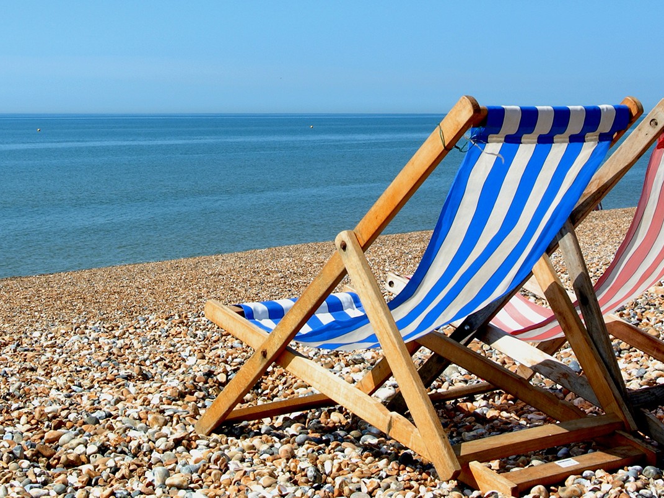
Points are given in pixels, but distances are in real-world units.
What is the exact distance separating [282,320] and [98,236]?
59.5 ft

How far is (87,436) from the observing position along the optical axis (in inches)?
142

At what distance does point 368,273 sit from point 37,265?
1506 centimetres

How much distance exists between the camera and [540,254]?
9.17ft

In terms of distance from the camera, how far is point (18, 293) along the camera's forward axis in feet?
38.8

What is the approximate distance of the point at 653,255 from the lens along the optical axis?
3291mm

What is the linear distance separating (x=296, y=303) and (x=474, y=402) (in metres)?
1.41

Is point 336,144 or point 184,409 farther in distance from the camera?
point 336,144

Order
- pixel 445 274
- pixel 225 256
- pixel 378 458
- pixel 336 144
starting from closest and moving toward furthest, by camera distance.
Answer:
pixel 445 274
pixel 378 458
pixel 225 256
pixel 336 144

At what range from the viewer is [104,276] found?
1365 centimetres

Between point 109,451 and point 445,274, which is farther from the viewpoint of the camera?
point 109,451

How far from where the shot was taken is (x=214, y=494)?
2949mm

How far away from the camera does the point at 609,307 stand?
3434 mm

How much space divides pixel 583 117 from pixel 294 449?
184cm

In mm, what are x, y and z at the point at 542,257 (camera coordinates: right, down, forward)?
(831, 33, 3133)

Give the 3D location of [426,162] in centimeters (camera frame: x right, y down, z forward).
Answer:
(29, -26, 241)

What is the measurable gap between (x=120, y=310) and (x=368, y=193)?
2243cm

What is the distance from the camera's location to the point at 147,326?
6.18 m

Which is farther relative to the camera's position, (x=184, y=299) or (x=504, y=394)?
(x=184, y=299)

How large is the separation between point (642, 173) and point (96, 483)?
42.2m

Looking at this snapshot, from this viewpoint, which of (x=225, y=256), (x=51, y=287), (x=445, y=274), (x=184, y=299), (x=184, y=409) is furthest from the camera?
(x=225, y=256)

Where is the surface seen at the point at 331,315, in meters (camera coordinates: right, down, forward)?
(0.00, 0.32, 3.81)

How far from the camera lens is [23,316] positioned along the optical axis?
9772 millimetres
